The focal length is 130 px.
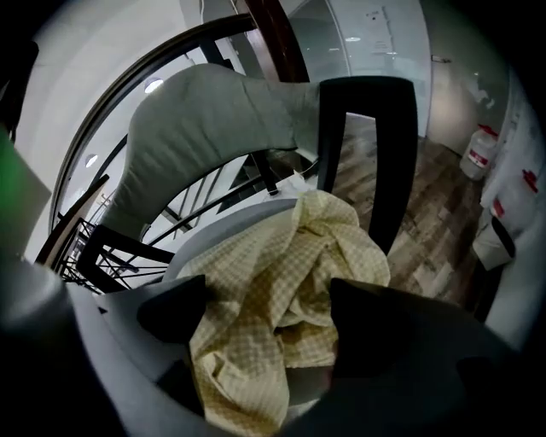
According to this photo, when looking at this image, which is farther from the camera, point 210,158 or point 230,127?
point 210,158

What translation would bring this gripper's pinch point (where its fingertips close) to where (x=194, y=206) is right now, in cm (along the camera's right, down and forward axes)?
(-129.8, -26.7, 202.4)

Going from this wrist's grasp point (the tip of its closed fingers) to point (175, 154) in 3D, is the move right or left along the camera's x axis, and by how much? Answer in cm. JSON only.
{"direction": "left", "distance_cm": 22.3}

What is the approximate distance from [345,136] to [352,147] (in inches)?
12.13

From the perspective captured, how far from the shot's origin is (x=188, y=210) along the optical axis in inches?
84.25

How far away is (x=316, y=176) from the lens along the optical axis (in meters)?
0.756

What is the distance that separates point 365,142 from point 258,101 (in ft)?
4.832

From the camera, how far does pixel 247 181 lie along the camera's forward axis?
69.9 centimetres

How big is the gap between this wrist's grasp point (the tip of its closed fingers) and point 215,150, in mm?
304

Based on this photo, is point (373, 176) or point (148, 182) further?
point (373, 176)

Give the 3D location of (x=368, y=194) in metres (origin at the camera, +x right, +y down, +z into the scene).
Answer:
(0.647, -0.151, 0.683)

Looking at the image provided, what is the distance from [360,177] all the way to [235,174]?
1.716m

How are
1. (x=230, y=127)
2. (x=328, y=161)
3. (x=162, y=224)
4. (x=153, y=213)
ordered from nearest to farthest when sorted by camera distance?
(x=328, y=161)
(x=230, y=127)
(x=153, y=213)
(x=162, y=224)

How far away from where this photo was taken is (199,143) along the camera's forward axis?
0.874 feet

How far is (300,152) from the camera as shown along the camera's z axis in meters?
0.217

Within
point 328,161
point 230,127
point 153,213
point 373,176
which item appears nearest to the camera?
point 328,161

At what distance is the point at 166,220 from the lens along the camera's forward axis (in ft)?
6.519

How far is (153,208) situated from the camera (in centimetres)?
27.8

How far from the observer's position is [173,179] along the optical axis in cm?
28.9

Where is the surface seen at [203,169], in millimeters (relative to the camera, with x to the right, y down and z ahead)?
(-168, -129, 310)

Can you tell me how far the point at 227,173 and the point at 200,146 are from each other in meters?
1.815

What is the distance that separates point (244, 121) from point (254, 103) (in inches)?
1.74

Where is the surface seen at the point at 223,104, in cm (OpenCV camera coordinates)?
(-9.0, -23.8, 21.0)

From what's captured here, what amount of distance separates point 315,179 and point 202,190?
1.881m

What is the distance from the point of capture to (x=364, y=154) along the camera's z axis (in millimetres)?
932

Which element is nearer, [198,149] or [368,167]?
[198,149]
